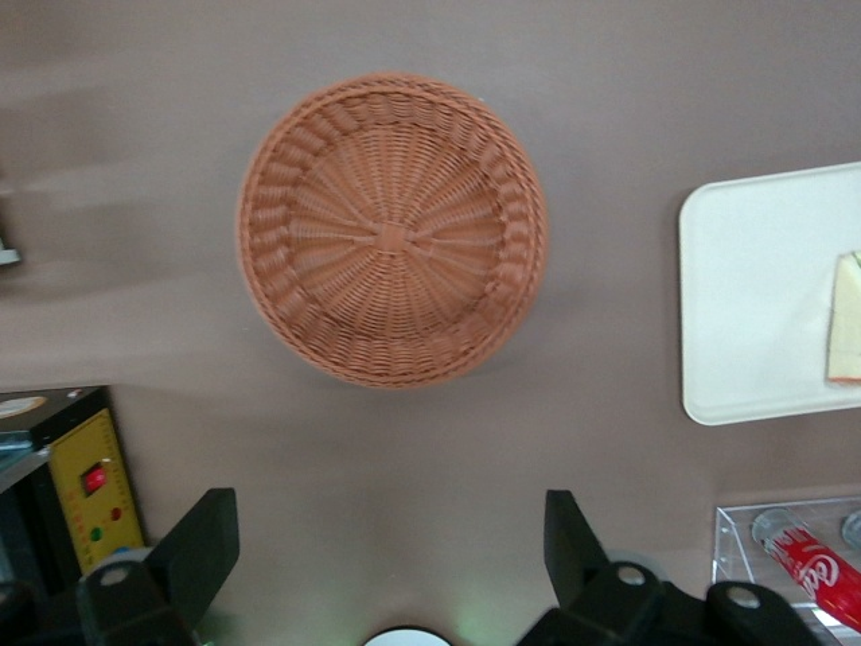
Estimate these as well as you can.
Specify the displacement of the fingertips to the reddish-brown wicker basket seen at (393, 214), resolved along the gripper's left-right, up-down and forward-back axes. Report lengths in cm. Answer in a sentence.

I'd say 2.7 cm to the left, 10.6 cm up and 38.6 cm forward.

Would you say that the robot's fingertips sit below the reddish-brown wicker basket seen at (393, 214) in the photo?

Yes.

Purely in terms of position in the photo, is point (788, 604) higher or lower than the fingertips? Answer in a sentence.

In the photo, point (788, 604) appears lower than the fingertips.

